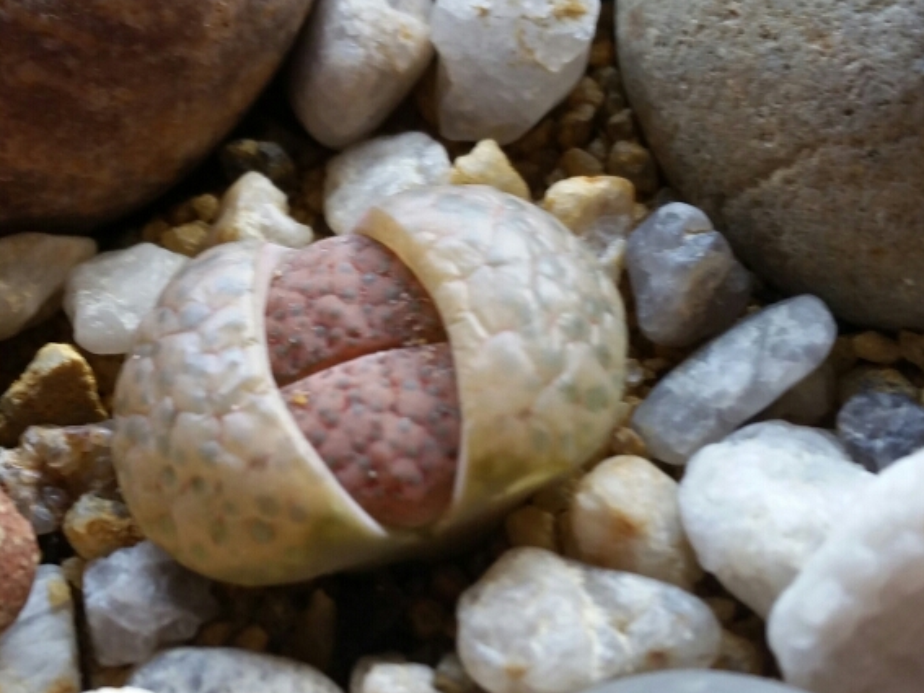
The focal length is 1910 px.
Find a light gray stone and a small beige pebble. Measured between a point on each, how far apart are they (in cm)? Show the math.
Light gray stone: at (574, 630), depth ≈ 8.8 cm
Small beige pebble: at (633, 522), depth ≈ 9.3 cm
Gap across the image ≈ 0.6 cm
Depth gap = 9.3 - 8.8 = 0.5 cm
Total distance = √(gap across the image² + depth gap²) = √(0.6² + 0.5²) = 0.8 cm
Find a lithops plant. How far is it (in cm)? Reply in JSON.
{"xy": [369, 387], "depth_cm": 9.0}
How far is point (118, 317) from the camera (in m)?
0.103
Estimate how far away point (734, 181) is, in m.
0.102
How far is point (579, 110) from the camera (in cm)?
11.0
